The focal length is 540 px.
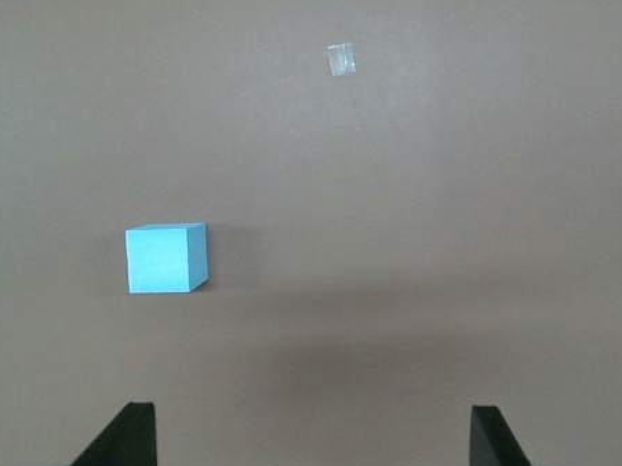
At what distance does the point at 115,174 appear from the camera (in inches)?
22.38

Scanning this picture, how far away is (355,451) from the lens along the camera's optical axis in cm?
58.9

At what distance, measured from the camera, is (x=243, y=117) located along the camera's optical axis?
0.544m

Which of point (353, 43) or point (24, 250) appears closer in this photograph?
point (353, 43)

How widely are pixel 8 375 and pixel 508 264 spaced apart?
556 mm

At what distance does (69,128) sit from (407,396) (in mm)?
452

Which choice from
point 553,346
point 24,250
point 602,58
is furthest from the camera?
point 24,250

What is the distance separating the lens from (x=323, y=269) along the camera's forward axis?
0.562 m

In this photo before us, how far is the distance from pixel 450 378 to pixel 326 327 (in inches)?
5.64

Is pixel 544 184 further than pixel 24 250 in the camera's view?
No

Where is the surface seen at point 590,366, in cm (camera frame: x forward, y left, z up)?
(54.8, -29.6, -14.1)

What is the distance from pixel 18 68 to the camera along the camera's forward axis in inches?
22.00

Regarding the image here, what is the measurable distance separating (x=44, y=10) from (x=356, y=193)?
36.4cm

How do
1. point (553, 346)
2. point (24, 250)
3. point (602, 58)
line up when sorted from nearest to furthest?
point (602, 58)
point (553, 346)
point (24, 250)

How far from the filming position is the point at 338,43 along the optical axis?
0.521 m

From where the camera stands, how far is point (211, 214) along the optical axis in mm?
565

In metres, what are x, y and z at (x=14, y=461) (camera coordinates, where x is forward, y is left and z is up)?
(0.632, 0.332, -0.257)

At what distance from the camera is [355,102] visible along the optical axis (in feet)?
1.735

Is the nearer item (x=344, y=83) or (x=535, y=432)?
(x=344, y=83)

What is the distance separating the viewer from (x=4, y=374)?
24.28 inches

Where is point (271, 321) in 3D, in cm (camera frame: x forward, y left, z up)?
(57.7, 4.1, -9.4)

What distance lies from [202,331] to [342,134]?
258 mm

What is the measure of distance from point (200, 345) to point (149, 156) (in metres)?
0.207
